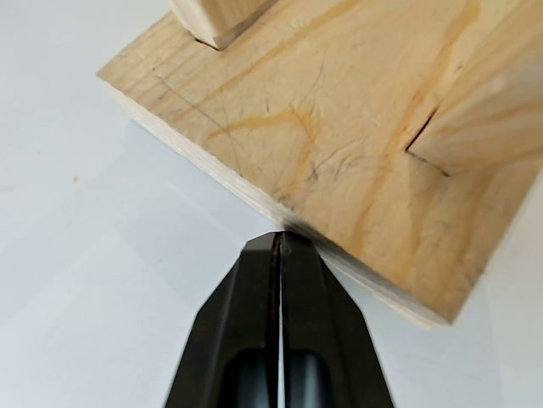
| nearer the camera, the spot at pixel <167, 253> or the spot at pixel <372, 349> | The spot at pixel <372, 349> |
| closer: the spot at pixel <460, 212> or the spot at pixel <148, 53> | The spot at pixel <460, 212> |
| depth reading for the spot at pixel <427, 109> | 8.5 centimetres |
